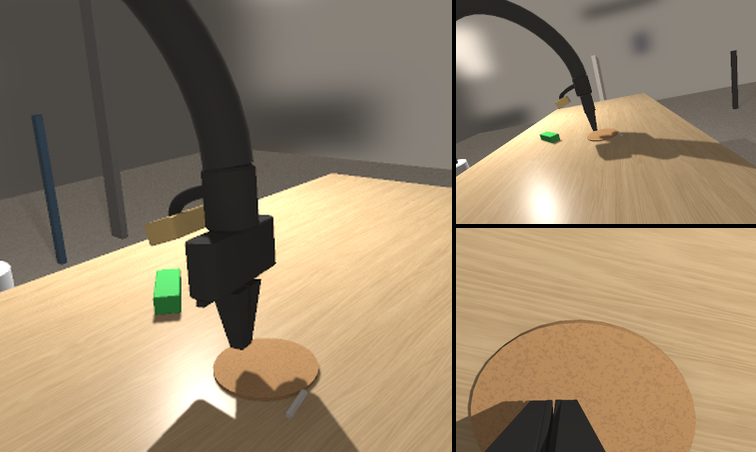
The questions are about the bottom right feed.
how far ahead of the gripper tips is the coaster at (595,374) along its axis
Use inches.
0.7 inches ahead.
How much left-right adjustment before the fingers are lined up with the coaster at (595,374) in inches?
Best guess: 0.6 inches to the right.
From the gripper's perspective, how far above or below its aim is the coaster at (595,374) in inches?
Offset is 0.3 inches up.
